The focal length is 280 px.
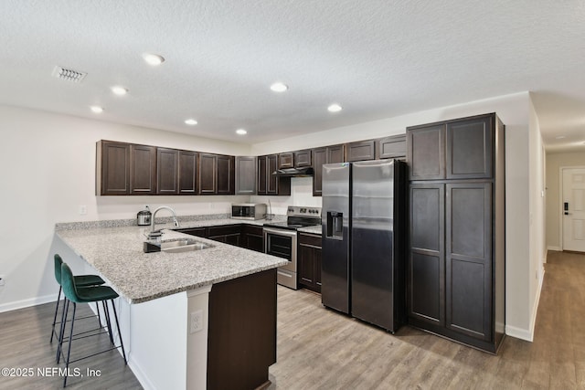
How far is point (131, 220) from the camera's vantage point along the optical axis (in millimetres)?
4453

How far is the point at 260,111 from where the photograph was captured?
12.0 feet

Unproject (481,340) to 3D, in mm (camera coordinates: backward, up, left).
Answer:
(-2611, -1348, -1751)

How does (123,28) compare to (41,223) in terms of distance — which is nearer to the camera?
(123,28)

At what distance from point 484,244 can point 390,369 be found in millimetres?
1401

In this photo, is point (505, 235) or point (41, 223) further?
point (41, 223)

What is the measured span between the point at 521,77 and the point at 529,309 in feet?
7.30

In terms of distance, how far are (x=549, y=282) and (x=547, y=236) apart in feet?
10.7

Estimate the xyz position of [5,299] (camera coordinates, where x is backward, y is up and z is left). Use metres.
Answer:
(-3.50, -1.30, 3.58)

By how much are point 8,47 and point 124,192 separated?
2.30 m

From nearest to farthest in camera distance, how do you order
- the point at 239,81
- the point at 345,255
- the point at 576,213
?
1. the point at 239,81
2. the point at 345,255
3. the point at 576,213

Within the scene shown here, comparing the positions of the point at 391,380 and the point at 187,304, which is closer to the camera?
the point at 187,304

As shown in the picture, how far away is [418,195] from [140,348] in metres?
2.89

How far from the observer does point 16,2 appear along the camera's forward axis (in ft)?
5.13

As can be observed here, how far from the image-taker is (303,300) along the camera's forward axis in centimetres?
383

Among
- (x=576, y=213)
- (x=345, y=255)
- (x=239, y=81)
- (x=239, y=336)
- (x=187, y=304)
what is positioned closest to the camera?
(x=187, y=304)

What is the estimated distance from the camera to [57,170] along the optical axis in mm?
3812

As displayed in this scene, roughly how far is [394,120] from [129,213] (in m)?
4.23

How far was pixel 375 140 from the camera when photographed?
147 inches

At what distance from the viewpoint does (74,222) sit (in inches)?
155

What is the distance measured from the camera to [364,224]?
10.4ft

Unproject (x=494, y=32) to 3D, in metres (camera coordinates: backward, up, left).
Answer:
(-1.83, 1.06, -1.31)

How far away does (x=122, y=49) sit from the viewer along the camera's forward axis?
2.08 m
